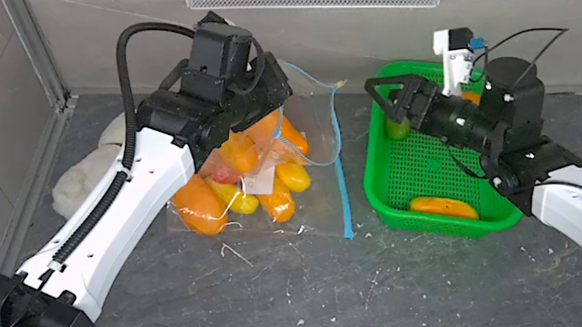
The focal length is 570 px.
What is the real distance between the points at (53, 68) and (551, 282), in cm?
104.6
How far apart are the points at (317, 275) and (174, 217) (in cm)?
26.3
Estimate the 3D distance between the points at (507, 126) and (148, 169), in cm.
40.1
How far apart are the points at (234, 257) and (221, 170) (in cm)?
15.1
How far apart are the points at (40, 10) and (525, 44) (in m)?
0.98
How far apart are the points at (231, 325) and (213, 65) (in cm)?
48.4
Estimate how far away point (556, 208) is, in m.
0.60
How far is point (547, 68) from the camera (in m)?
1.24
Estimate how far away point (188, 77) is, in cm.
61.1
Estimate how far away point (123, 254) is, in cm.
50.5
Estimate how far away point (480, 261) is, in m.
0.98
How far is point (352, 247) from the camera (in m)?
0.99
